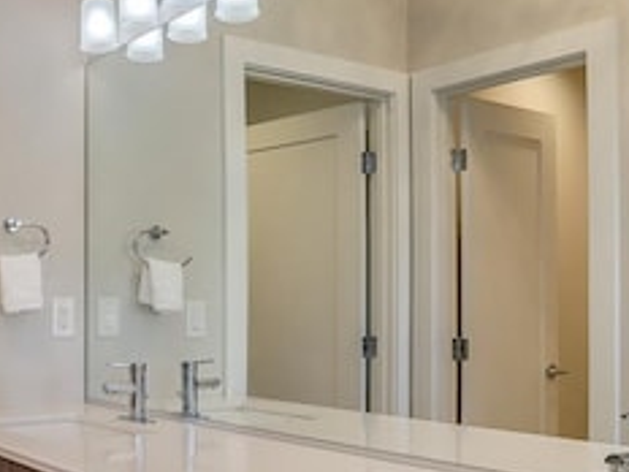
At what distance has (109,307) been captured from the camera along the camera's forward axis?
2520 millimetres

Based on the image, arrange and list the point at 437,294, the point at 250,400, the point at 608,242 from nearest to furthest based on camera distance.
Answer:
1. the point at 608,242
2. the point at 437,294
3. the point at 250,400

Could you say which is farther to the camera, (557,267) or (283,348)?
(283,348)

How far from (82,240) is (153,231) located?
0.27m

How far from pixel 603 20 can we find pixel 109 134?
147 cm

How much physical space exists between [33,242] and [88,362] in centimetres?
41

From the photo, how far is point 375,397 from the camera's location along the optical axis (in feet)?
6.08

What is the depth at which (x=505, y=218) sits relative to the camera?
1.69m

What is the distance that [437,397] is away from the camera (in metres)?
1.75

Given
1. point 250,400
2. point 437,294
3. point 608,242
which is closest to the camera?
point 608,242

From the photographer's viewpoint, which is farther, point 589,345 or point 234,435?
point 234,435

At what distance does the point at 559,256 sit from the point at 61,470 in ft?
3.09

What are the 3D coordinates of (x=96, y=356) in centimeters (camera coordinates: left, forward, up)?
(67, 254, -37)

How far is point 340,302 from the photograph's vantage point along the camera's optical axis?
1.99 meters

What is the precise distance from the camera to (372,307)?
6.23 ft

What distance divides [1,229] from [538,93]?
1502 millimetres

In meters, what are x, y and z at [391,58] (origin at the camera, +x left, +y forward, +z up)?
(-0.14, 1.88, 0.36)

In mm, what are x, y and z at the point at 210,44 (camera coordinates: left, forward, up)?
(289, 2347, 509)

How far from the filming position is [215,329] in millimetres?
2298

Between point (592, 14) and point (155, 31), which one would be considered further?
point (155, 31)

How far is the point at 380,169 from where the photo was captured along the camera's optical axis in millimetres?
1896

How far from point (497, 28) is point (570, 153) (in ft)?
0.97

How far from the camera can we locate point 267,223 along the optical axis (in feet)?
7.14
